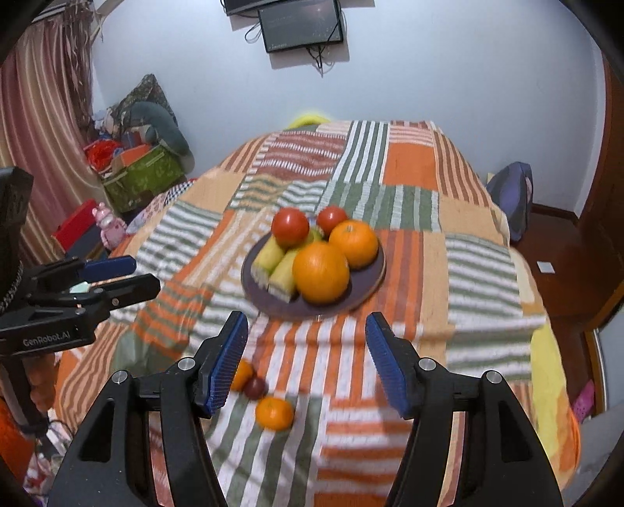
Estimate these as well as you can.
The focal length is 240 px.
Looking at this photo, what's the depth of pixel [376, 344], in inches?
Around 3.8in.
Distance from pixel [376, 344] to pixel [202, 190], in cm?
My estimate is 51.2cm.
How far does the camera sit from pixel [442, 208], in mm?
The camera is 386mm from pixel [442, 208].
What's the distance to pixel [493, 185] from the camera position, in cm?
Roughly 102.0cm.
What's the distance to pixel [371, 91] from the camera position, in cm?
Depth: 100.1cm.
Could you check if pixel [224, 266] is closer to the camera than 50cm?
yep
